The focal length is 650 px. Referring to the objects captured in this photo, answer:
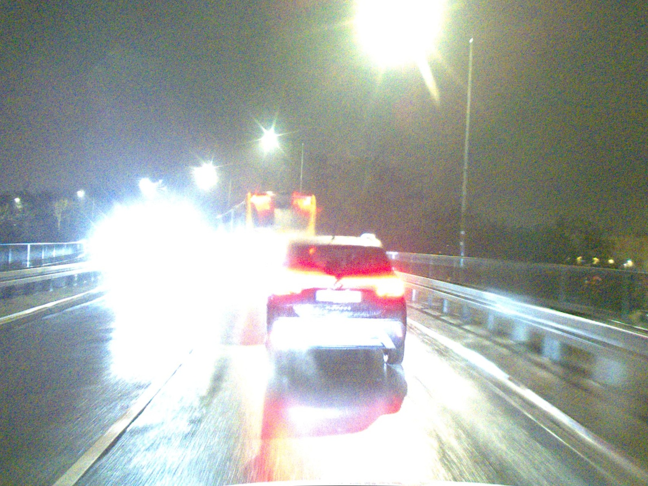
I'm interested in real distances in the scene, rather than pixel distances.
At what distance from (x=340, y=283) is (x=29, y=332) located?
6421mm

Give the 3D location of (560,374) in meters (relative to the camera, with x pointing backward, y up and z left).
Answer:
(-7.10, -1.37, -2.59)

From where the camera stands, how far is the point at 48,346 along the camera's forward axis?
30.8 ft

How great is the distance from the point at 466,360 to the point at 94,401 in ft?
13.4

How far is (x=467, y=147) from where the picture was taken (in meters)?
21.4

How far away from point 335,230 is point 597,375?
3.17m

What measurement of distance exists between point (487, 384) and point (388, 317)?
1257mm

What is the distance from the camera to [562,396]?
20.3 feet

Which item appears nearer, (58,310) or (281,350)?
(281,350)

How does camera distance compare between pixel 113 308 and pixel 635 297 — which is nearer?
pixel 635 297

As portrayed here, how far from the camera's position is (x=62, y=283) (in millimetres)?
18614

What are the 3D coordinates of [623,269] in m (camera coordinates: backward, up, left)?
(-11.49, -0.46, -5.34)

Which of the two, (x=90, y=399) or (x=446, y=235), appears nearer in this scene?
(x=90, y=399)

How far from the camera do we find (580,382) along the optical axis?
669 centimetres

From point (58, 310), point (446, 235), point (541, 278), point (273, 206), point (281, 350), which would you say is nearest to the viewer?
point (281, 350)

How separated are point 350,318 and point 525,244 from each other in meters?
49.4

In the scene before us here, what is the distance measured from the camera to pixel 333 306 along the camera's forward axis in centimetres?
698

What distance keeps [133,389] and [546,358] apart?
4813 millimetres

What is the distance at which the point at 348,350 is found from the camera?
274 inches

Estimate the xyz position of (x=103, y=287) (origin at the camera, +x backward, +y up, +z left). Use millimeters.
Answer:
(-19798, -1278, 6577)

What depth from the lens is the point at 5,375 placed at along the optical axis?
7.53 m

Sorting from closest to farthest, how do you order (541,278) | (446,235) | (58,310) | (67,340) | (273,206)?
(67,340) < (58,310) < (541,278) < (273,206) < (446,235)

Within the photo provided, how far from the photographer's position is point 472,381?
7077 millimetres
